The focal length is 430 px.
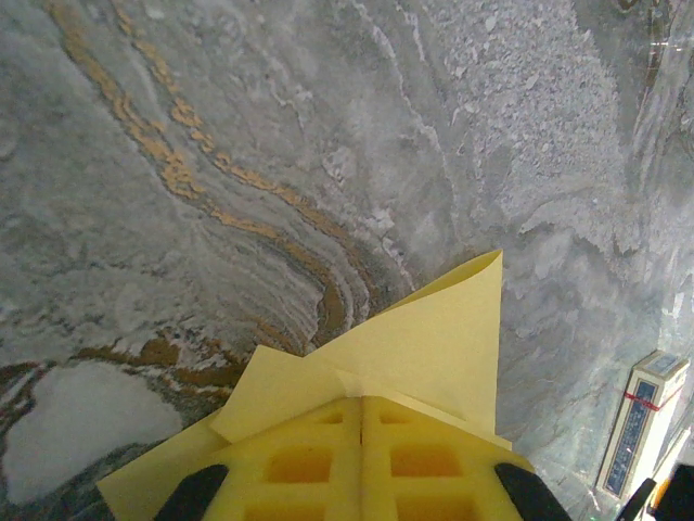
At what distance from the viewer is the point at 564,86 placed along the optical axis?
0.383 ft

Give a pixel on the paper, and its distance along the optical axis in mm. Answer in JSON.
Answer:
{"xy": [434, 346], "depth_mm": 106}

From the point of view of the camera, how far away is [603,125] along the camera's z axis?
140 mm

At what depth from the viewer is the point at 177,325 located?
0.062 metres

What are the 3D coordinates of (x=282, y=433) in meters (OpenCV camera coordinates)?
(-0.012, 0.030, 0.073)

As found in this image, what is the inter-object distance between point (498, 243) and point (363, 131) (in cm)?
5.8

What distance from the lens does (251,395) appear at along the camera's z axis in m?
0.072

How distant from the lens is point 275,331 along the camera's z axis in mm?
74

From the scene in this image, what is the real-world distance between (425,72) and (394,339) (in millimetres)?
56

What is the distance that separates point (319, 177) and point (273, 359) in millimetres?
32

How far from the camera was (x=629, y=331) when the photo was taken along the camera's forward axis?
23.3 cm

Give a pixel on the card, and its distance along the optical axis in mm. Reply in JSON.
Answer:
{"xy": [644, 418], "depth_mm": 256}

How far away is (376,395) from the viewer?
0.096 meters

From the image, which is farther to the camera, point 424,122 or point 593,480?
point 593,480

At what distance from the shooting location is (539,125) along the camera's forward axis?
0.113 meters

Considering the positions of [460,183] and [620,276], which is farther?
[620,276]

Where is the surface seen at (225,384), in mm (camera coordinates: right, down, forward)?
(-21, 20, 70)

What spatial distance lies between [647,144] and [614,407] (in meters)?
0.166

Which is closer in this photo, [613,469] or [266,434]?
[266,434]
